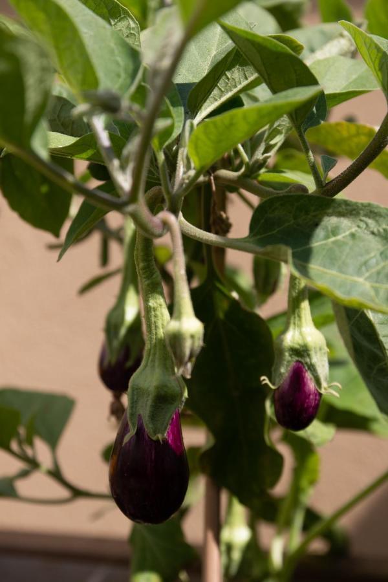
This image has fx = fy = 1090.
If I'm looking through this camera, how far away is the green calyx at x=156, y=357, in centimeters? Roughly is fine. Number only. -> 62
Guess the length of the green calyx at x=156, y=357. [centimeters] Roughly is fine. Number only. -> 11
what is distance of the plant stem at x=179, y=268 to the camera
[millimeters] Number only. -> 549
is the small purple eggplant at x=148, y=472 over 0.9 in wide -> Yes.
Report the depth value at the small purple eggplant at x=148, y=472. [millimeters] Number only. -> 611
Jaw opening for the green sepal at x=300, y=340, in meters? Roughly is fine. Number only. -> 0.03
